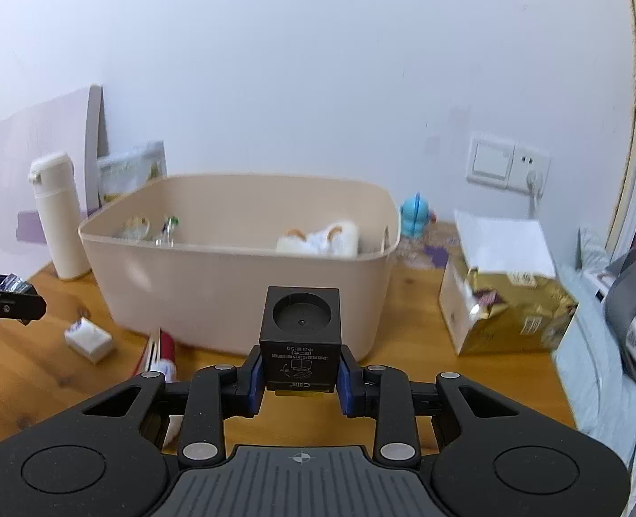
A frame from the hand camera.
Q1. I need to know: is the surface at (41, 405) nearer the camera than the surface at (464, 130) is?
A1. yes

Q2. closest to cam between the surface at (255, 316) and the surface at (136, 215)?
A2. the surface at (255, 316)

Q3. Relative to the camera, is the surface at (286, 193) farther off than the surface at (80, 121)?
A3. no

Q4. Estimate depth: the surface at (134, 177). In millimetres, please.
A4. 459 mm

